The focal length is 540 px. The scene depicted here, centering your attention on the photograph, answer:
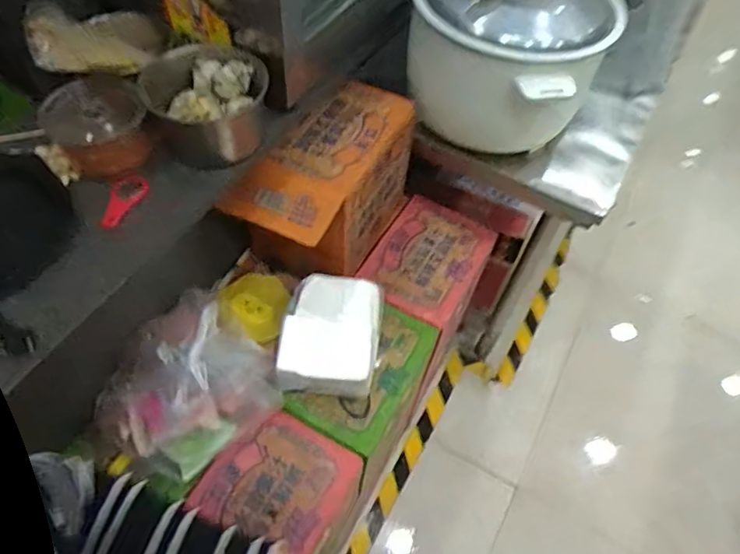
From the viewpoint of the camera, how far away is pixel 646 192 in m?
1.929

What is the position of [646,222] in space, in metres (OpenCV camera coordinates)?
(0.940, -0.184, 1.854)

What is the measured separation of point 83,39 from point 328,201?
1.303 feet

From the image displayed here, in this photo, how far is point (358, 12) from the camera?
877 mm

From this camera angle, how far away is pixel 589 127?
42.45 inches

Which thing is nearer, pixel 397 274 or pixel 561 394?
pixel 397 274

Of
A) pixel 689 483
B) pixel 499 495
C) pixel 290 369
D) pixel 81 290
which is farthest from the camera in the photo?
pixel 689 483

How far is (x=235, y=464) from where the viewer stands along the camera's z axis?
830 millimetres

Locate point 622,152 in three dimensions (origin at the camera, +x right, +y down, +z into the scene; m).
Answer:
(0.466, -0.229, 1.004)

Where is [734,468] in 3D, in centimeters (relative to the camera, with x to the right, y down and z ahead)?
(99.4, 52.2, 148.8)

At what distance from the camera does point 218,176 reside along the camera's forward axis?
766mm

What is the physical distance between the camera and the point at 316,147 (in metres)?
0.888

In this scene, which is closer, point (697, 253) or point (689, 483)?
point (689, 483)

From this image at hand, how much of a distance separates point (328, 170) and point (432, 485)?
2.923ft

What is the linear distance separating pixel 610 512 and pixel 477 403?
0.561 metres

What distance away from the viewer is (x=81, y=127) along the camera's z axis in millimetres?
709

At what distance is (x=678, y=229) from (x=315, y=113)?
1522mm

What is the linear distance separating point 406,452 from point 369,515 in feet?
0.576

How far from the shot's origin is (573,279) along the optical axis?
178.9 centimetres

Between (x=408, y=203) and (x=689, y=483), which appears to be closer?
(x=408, y=203)

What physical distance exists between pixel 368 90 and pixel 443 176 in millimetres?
587

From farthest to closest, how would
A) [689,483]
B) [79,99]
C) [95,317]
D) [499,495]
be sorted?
[689,483], [499,495], [95,317], [79,99]

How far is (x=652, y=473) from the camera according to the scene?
1590 mm
